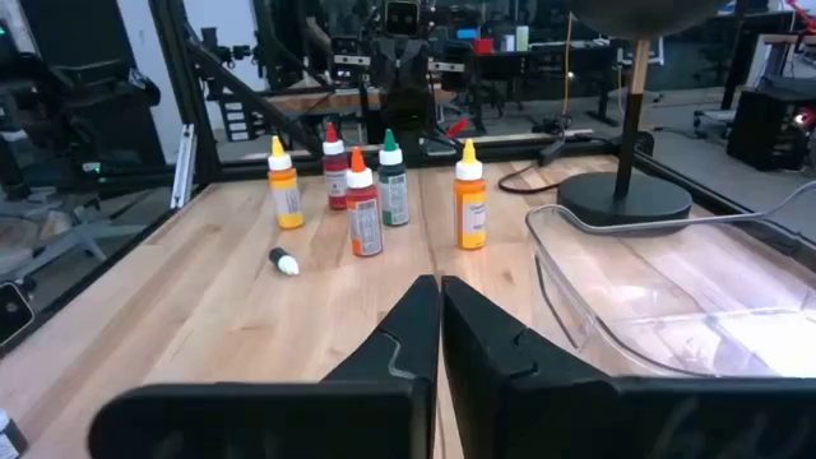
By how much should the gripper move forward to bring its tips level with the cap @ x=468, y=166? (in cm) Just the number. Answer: 33.0
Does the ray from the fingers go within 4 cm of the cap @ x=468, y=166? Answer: nope
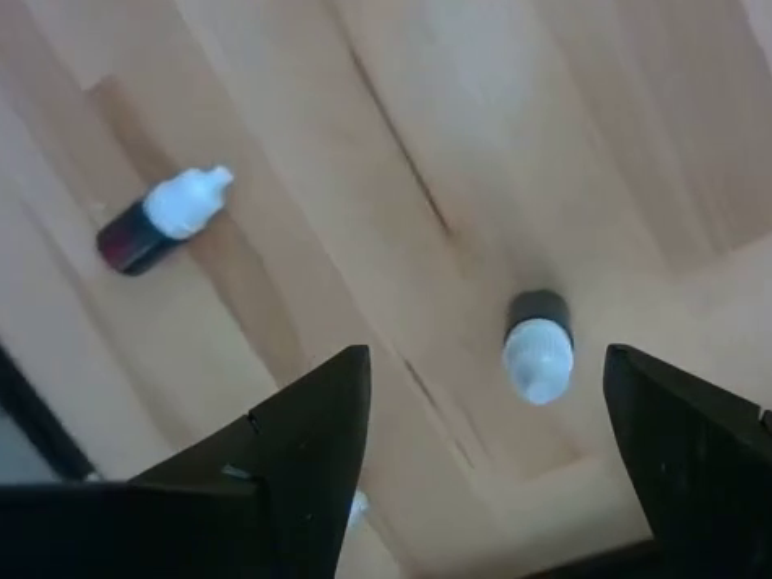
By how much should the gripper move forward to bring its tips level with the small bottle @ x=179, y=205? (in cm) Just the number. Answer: 6.0
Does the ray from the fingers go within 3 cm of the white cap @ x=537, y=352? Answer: yep
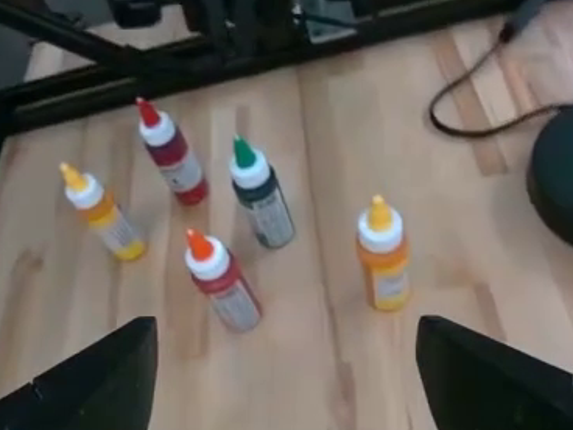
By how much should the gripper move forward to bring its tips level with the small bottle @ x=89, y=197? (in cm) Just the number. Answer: 30.4
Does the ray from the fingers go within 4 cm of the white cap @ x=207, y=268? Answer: nope
